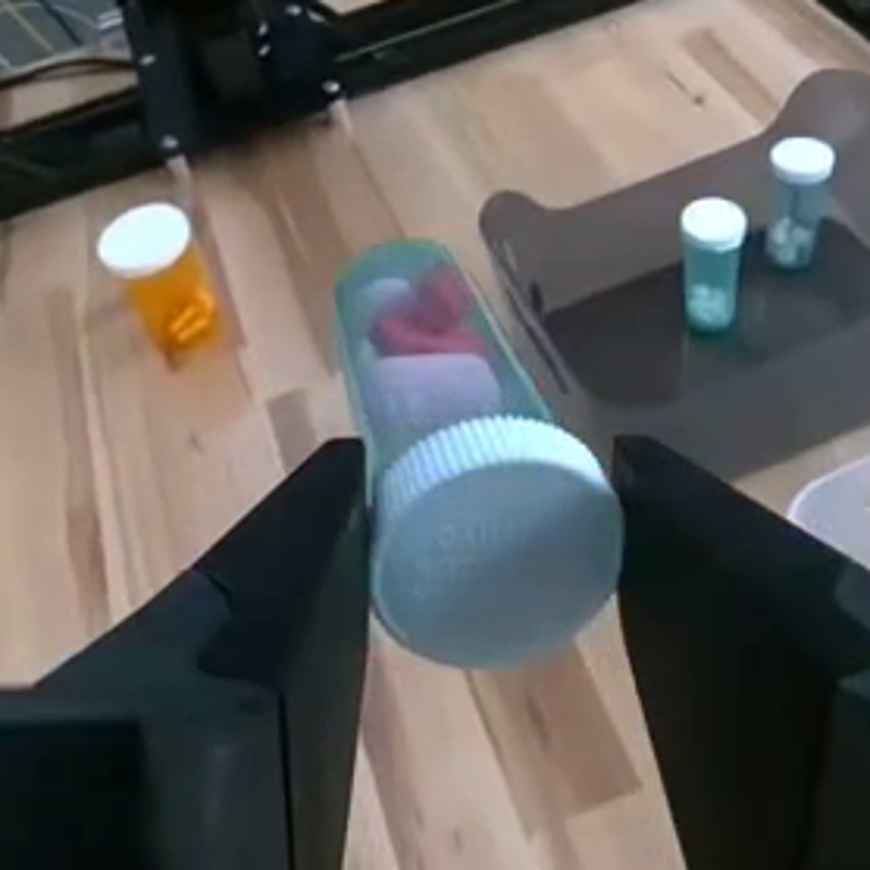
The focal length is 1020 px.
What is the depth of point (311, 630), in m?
0.07
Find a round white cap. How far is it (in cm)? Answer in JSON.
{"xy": [492, 499], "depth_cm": 9.4}
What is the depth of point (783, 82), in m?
0.59
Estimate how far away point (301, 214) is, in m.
0.58
